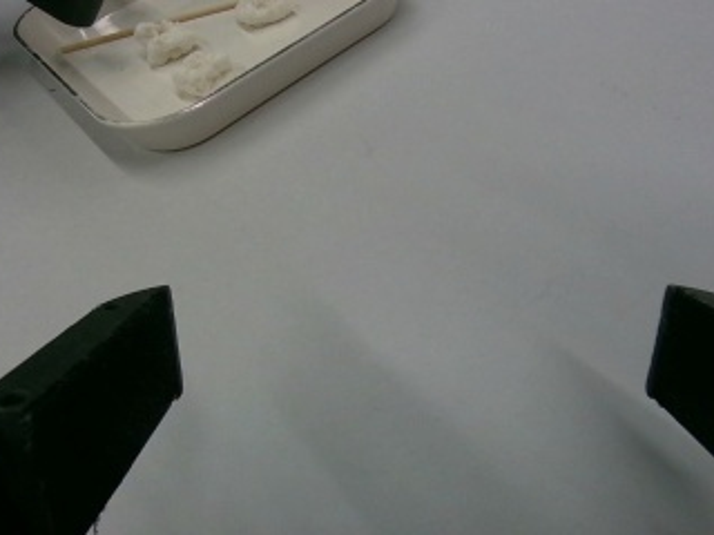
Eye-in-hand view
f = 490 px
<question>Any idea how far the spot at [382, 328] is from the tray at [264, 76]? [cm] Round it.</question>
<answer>11 centimeters</answer>
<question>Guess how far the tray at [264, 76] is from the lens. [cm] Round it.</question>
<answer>18 centimeters</answer>
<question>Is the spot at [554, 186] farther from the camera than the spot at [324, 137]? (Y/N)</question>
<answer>N</answer>
